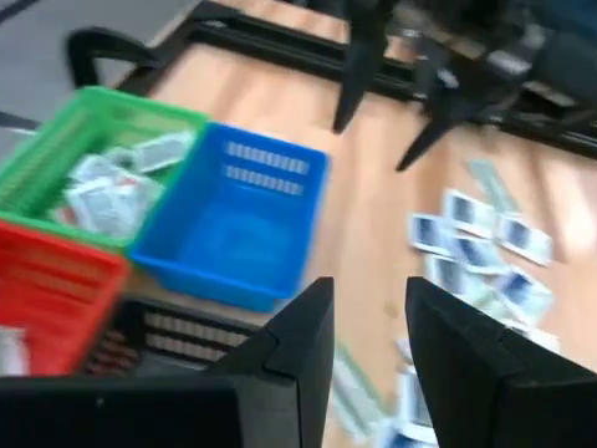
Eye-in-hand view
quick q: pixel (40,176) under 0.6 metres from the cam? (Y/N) Y.
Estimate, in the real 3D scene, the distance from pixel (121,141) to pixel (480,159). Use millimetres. I get 406 millimetres.
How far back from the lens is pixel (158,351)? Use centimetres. 28.5 centimetres.
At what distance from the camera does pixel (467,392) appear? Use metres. About 0.067 metres.
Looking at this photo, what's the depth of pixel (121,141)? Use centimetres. Depth: 39.9 centimetres.
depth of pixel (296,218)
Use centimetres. Depth: 38.3 centimetres.
